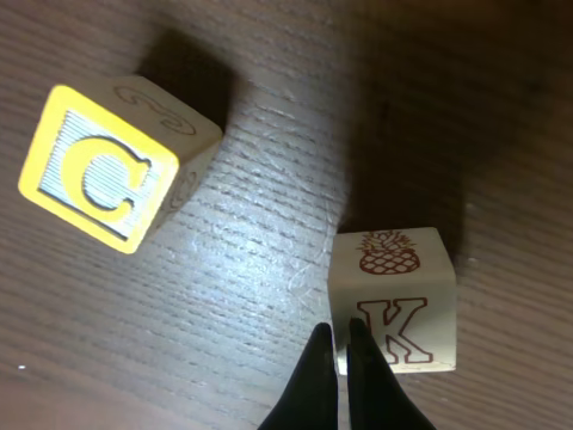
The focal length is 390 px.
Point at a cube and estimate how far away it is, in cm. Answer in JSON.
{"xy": [124, 147], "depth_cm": 8.2}
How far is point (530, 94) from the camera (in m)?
0.10
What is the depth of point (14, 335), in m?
0.14
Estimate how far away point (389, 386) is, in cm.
6.4
